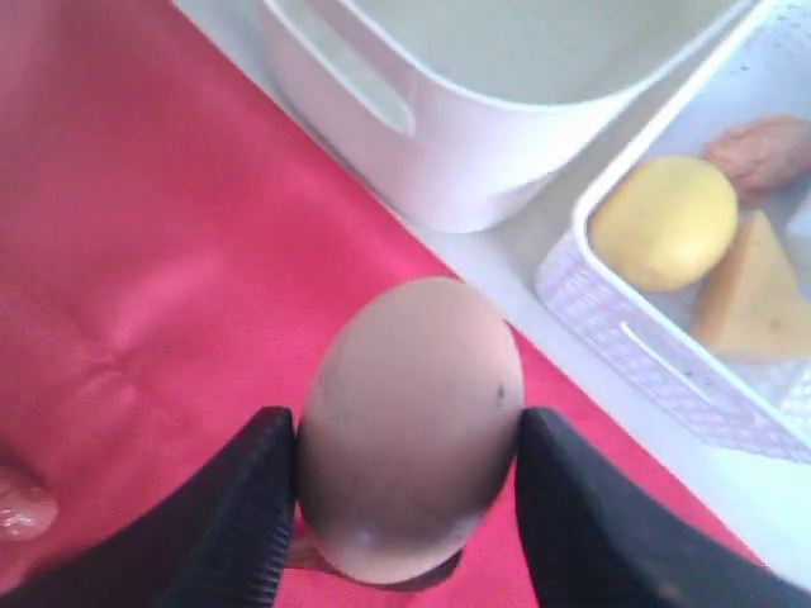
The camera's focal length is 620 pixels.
longest side of the egg at 409,427 (cm) ... 5.6
the egg at 409,427 width, estimated (cm) ... 3.7
